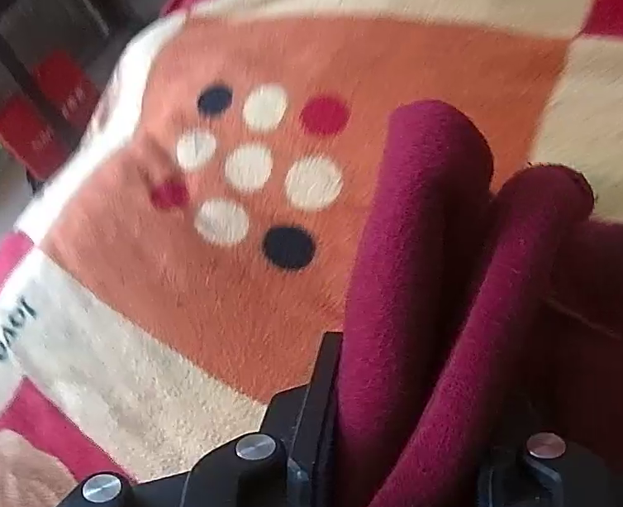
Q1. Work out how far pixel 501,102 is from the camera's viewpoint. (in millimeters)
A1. about 234 mm

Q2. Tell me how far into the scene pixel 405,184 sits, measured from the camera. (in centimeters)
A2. about 9.4 cm

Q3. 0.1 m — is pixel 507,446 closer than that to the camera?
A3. yes

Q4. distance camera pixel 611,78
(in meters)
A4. about 0.212 m

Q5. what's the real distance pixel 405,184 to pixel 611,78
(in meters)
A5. about 0.191 m

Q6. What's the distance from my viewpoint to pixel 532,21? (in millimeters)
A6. about 253 mm

